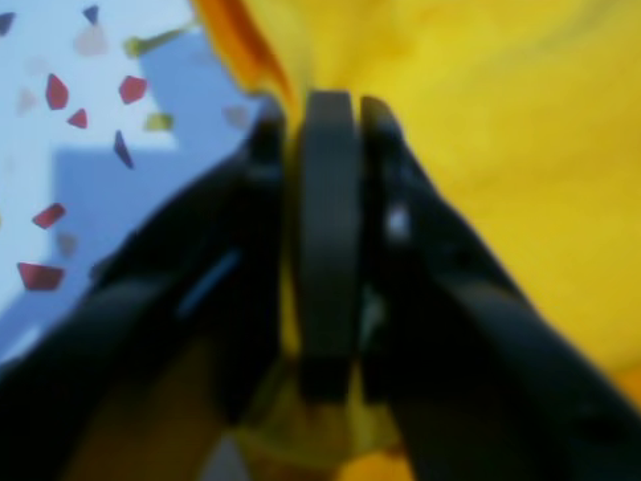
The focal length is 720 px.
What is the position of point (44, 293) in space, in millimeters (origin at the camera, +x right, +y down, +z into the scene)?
(-84, 16, 220)

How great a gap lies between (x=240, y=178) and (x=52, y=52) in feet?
0.522

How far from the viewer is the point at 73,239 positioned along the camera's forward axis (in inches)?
8.71

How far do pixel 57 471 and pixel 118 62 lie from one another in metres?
0.189

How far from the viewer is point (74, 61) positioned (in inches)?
8.96

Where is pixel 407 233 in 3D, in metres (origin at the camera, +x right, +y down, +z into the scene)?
(0.011, -0.001, 0.091)

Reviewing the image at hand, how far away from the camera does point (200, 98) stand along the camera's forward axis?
223 mm

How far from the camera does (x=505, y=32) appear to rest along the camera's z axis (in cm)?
19.0

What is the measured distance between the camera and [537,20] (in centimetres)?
19.1

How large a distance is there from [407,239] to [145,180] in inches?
5.80

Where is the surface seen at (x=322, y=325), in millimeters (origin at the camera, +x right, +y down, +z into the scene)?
(0, 11, 100)

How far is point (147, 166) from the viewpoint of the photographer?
222 millimetres

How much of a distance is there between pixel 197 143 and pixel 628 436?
0.582 feet

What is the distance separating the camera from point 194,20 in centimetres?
22.6

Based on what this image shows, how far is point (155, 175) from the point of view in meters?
0.221

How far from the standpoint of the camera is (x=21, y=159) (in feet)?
0.739
